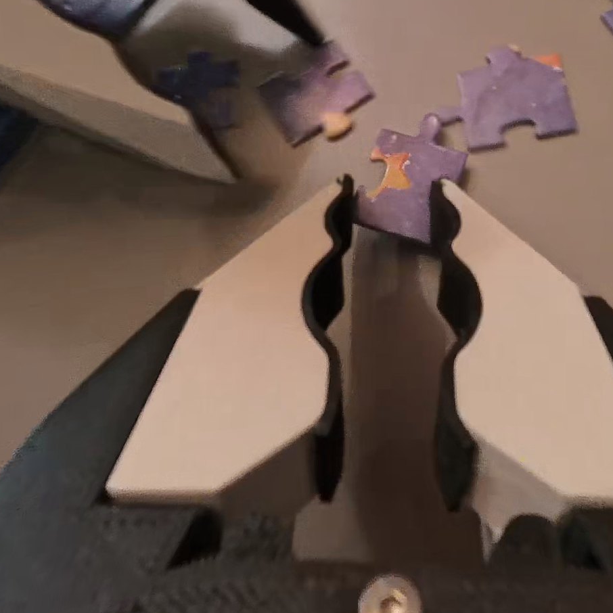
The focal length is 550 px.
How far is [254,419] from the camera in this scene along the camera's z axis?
0.252 ft

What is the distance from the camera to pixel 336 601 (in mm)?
55

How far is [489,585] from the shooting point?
5.3 centimetres

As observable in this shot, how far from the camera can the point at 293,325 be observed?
8.9cm

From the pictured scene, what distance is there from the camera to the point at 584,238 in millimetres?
139

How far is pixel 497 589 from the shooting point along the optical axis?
0.174 ft

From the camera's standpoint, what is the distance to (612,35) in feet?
0.470

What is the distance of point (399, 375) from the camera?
0.498 feet
